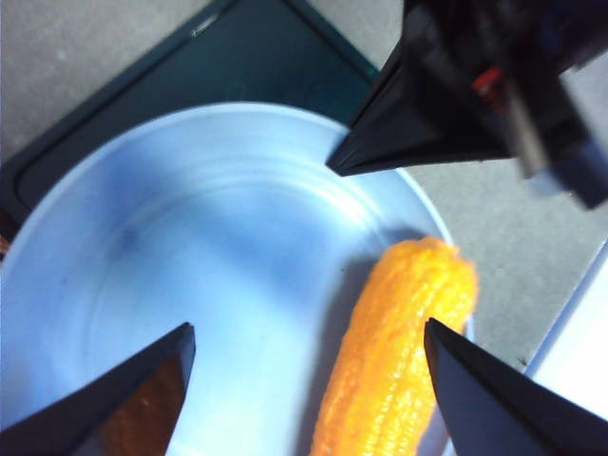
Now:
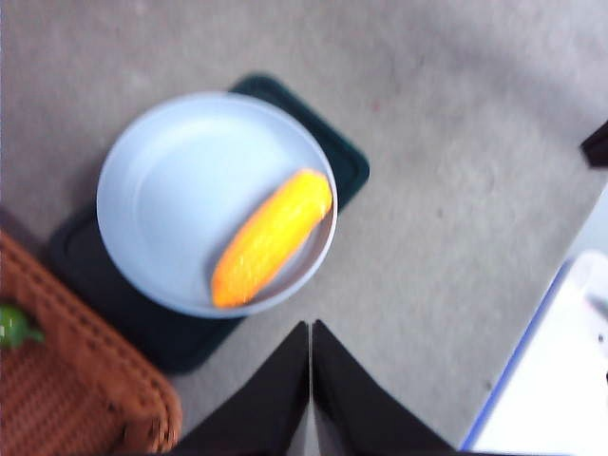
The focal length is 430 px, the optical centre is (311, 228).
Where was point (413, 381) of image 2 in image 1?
hidden
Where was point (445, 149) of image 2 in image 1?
hidden
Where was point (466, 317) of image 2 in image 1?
[503, 285]
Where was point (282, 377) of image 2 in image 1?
on the gripper
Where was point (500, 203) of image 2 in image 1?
hidden
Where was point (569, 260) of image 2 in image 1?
out of view
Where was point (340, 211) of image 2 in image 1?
hidden
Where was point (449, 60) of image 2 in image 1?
out of view
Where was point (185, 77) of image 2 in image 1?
out of view
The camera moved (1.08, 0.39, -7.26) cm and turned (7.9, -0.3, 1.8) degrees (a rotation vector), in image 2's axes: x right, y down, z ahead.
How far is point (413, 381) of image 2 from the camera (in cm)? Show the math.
Same point in image 1: hidden, so can't triangulate
Depth ≈ 37.9 cm
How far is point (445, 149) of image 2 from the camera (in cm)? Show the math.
Same point in image 1: hidden, so can't triangulate
Depth ≈ 47.4 cm
